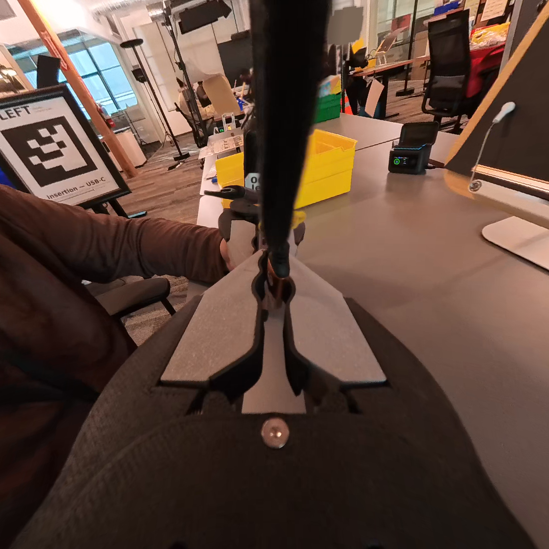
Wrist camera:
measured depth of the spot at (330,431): 50 millimetres
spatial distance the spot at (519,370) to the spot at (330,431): 259 millimetres
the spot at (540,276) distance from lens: 267 millimetres
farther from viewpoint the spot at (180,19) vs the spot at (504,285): The spot at (180,19)
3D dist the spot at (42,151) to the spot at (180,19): 1236 millimetres
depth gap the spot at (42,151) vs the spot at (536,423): 458 millimetres
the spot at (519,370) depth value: 202 millimetres
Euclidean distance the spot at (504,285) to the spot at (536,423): 153 millimetres
